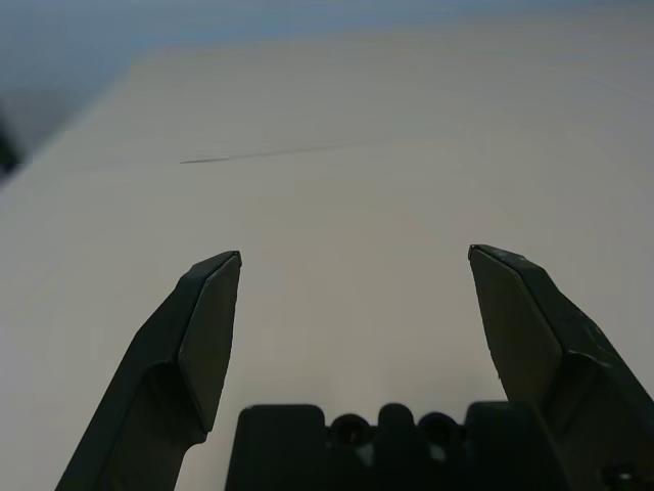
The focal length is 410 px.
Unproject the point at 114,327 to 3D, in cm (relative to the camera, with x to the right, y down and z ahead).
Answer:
(-13.1, 5.0, 24.8)

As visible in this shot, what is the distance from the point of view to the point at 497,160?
401 mm

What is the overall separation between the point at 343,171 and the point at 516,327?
1.048 ft

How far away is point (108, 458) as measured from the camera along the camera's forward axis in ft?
0.202

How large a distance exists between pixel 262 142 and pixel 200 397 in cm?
41.0

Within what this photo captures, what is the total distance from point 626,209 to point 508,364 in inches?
11.96

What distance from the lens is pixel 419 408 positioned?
0.198 metres

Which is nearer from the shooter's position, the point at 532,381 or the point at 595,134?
the point at 532,381

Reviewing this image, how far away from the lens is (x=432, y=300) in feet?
0.838

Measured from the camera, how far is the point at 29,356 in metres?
0.233

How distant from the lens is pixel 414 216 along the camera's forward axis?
1.084 feet

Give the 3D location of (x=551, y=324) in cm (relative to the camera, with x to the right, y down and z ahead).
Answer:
(4.5, 1.6, 8.1)

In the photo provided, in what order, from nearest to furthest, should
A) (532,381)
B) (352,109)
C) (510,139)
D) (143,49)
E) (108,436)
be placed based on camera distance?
1. (108,436)
2. (532,381)
3. (510,139)
4. (352,109)
5. (143,49)

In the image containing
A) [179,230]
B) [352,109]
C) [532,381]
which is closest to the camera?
[532,381]

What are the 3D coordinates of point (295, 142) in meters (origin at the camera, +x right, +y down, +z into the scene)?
(-0.035, -0.118, 0.459)

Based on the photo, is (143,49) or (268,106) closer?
(268,106)

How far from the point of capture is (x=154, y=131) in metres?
0.513

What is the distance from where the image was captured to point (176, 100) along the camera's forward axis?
0.606 meters

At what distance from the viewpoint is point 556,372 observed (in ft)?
0.255

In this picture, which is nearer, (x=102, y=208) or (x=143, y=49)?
(x=102, y=208)

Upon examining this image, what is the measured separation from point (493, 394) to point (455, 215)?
0.163m

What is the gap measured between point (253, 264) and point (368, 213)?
0.347 feet

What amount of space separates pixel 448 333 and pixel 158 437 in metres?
0.187
